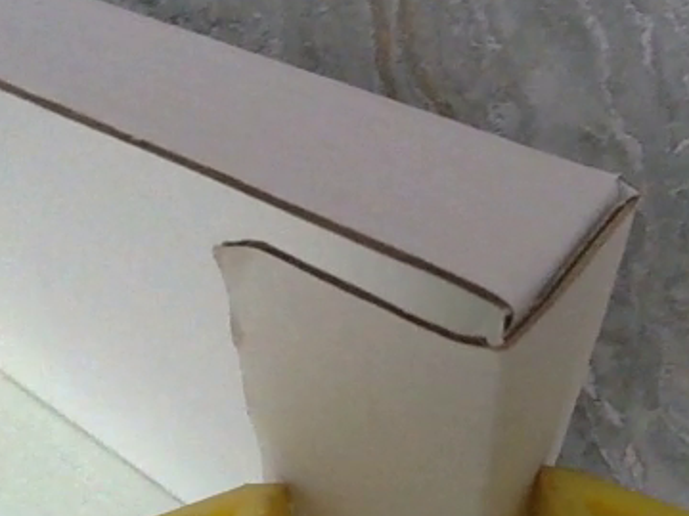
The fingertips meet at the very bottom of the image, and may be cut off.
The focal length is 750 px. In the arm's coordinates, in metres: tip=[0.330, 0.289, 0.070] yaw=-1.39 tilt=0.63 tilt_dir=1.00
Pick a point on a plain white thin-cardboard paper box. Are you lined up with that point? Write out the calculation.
Plain white thin-cardboard paper box: pixel (247, 268)
Where the gripper would land if lowered vertically: (405, 514)
Gap right in the picture: about -0.006 m
Gap up in the picture: about 0.033 m
Picture right, in the arm's axes = (cos(yaw), sin(yaw)) = (cos(-1.39), sin(-1.39)) = (0.180, -0.984)
Picture up, in the arm's axes = (-sin(yaw), cos(yaw)) = (0.984, 0.180)
Move = gap right * picture right + gap up * picture up = -0.006 * (0.180, -0.984) + 0.033 * (0.984, 0.180) = (0.031, 0.012) m
Target = tip + move = (0.330, 0.289) + (0.031, 0.012) = (0.361, 0.301) m
Distance to move = sqrt(0.031^2 + 0.012^2) = 0.033 m
Lined up (within 0.02 m)? 0.033 >= 0.02, so no
